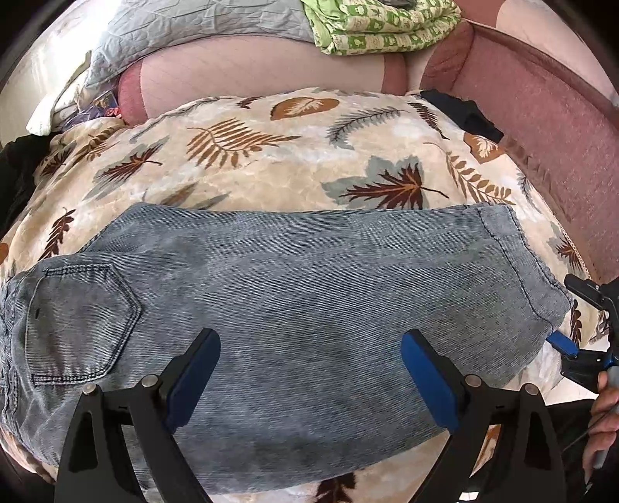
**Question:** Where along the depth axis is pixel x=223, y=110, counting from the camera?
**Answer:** 35.5 cm.

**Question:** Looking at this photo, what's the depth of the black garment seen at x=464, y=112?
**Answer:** 36.0 cm.

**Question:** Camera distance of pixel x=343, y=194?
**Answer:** 23.3 cm.

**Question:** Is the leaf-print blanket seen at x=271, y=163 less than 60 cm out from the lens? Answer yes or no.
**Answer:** Yes.

